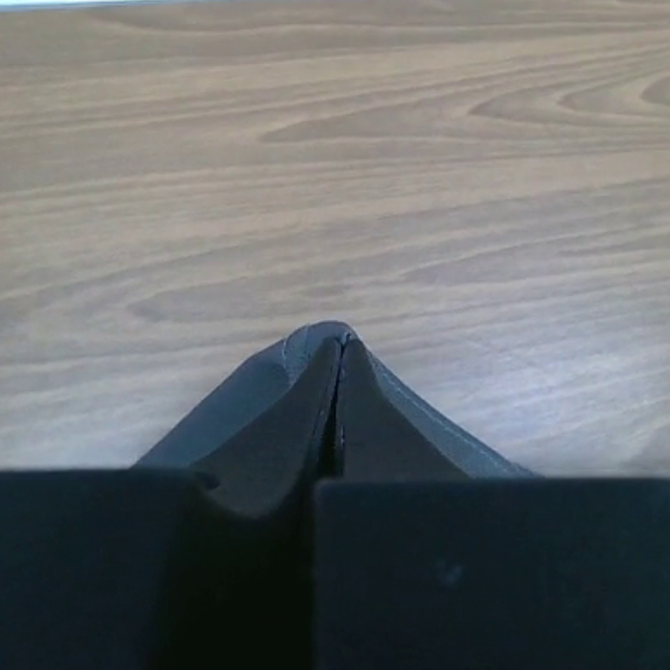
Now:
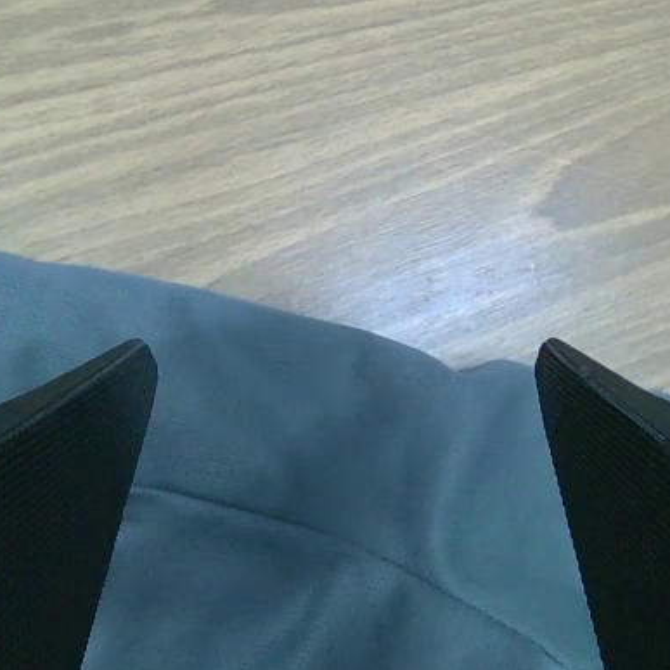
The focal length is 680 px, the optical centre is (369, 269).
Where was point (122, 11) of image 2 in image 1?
[344, 275]
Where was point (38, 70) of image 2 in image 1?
[282, 315]
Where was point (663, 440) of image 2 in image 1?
on the gripper
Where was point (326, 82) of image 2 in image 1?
[481, 342]
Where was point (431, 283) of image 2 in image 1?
hidden
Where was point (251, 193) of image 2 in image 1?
hidden
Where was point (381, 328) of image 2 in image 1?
hidden
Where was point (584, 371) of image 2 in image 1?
on the gripper
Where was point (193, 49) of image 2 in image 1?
[388, 309]
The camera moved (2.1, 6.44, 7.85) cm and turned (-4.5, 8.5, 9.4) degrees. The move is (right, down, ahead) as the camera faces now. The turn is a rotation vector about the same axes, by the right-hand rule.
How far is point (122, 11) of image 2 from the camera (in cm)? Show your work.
In image 1: (344, 275)
Lens distortion: small
Corrected for the turn = (344, 275) rotated by (4.5, -8.5, -9.4) degrees = (239, 234)
Parallax in y = 234 − 11 = 223 px
Pixels from centre = 234 − 269 = -35 px
Depth = (focal length × move down − pixels from centre × move ahead) / parallax = (680 × 6.44 − (-35) × 7.85) / 223 = (4379.2 − (-274.75)) / 223 = 4653.95 / 223 = 20.9 cm
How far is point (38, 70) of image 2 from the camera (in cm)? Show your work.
In image 1: (282, 315)
Lens distortion: small
Corrected for the turn = (282, 315) rotated by (4.5, -8.5, -9.4) degrees = (182, 285)
Parallax in y = 285 − 70 = 215 px
Pixels from centre = 285 − 269 = 16 px
Depth = (focal length × move down − pixels from centre × move ahead) / parallax = (680 × 6.44 − 16 × 7.85) / 215 = (4379.2 − 125.6) / 215 = 4253.6 / 215 = 19.8 cm
